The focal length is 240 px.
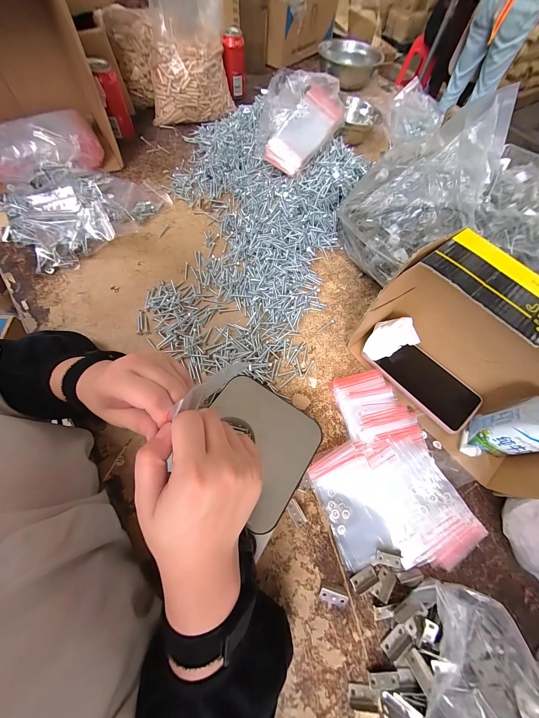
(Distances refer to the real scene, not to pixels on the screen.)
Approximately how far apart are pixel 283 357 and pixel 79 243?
15.54 inches

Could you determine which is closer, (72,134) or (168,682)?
(168,682)

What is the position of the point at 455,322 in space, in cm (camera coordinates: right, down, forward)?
(25.4, -5.0, 33.2)

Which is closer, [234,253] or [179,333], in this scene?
[179,333]

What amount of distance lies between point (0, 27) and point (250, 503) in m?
0.740

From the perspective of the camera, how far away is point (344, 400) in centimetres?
34.1

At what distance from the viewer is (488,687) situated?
225mm

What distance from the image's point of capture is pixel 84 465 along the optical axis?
0.252 metres

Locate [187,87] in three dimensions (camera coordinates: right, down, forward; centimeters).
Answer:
(-19.1, -62.7, 56.0)

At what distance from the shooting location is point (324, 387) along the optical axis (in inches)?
14.37

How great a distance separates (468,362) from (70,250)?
2.104ft

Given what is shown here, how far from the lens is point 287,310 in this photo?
0.392 meters

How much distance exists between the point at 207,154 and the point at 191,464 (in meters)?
0.682

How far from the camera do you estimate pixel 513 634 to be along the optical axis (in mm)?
225

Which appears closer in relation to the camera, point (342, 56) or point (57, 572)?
point (57, 572)

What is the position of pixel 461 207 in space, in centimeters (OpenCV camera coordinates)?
(22.3, -17.7, 28.2)

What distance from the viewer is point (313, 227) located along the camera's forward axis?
1.504ft

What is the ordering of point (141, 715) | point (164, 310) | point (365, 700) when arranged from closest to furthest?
point (141, 715), point (365, 700), point (164, 310)

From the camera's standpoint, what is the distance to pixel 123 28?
1.900 feet

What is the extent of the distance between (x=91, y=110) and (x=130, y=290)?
39.5 centimetres

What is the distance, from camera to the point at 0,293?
98.0 centimetres

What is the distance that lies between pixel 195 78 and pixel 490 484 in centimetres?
95.9

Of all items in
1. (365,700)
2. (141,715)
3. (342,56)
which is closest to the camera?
(141,715)
